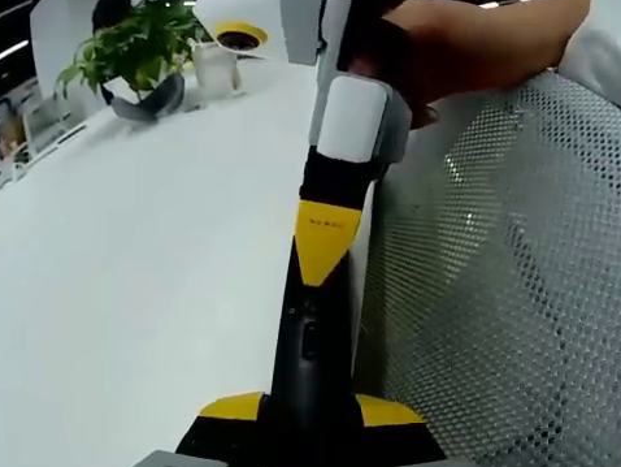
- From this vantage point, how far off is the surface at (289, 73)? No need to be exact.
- Roughly 74 cm from the viewpoint.
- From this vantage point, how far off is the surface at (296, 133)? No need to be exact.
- Roughly 36 cm from the viewpoint.
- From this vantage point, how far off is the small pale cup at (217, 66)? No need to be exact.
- Roughly 49 cm from the viewpoint.
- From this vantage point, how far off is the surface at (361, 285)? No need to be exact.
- Roughly 17 cm from the viewpoint.
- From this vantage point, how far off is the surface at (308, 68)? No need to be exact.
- Roughly 81 cm from the viewpoint.
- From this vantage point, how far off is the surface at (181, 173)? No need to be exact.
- Roughly 29 cm from the viewpoint.
